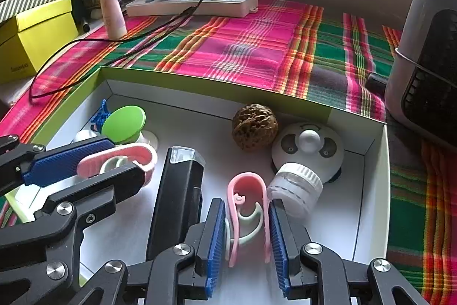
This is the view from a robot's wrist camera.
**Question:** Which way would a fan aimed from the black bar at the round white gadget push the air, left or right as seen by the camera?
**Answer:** Right.

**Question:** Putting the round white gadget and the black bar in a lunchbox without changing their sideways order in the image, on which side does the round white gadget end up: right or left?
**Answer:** Right.

